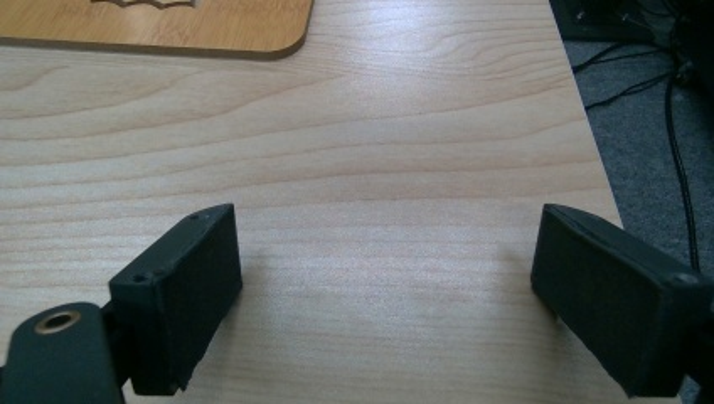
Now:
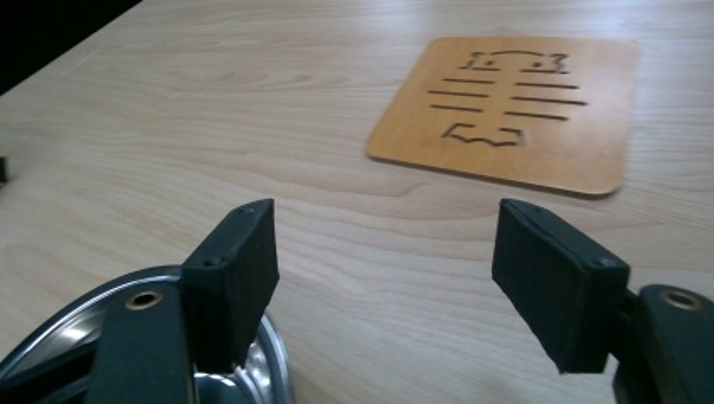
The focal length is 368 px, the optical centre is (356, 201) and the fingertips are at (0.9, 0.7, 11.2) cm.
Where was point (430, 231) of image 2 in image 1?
[60, 129]
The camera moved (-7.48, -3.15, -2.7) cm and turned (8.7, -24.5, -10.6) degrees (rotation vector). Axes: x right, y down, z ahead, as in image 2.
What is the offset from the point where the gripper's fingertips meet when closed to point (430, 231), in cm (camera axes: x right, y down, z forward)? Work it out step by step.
In image 1: (60, 129)
Lens distortion: small
Corrected for the turn = (60, 129) rotated by (-8.7, 24.5, 10.6) degrees = (274, 165)
Shift in x = 274 - 430 = -156 px
Pixels from centre = 274 - 356 = -82 px
Depth = (focal length · move right - pixels from centre · move ahead) / shift = (368 · (-7.48) - (-82) · (-2.7)) / (-156) = (-2752.64 - 221.4) / (-156) = -2974.04 / (-156) = 19.1 cm
Right of the camera = (x - centre x) · depth / focal length = (430 - 356) · 19.1 / 368 = 3.8 cm
Down from the camera = (y - centre y) · depth / focal length = (231 - 201) · 19.1 / 368 = 1.6 cm
From the fingertips = (right, down, depth) - fingertips = (3.8, 1.6, 19.1) - (0.9, 0.7, 11.2) = (2.9, 0.9, 7.9) cm
Between the fingers? no
